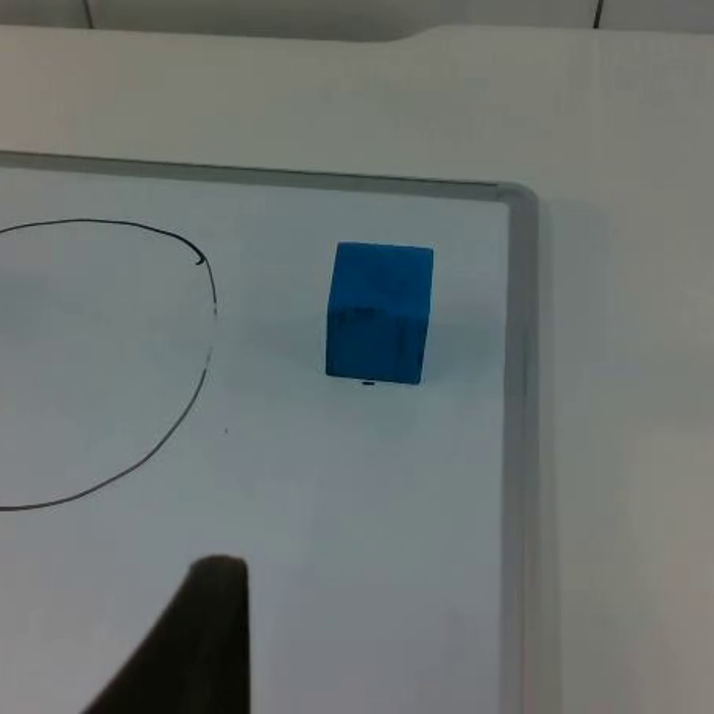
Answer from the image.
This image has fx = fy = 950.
### Hey, can you tell me if the solid blue cube at (381, 284) is wider than 73mm?
[A] Yes
[B] No
B

### In terms of the image's left and right, which way does the whiteboard at (56, 346) go to reach the solid blue cube at (381, 284)?
[A] left
[B] right
B

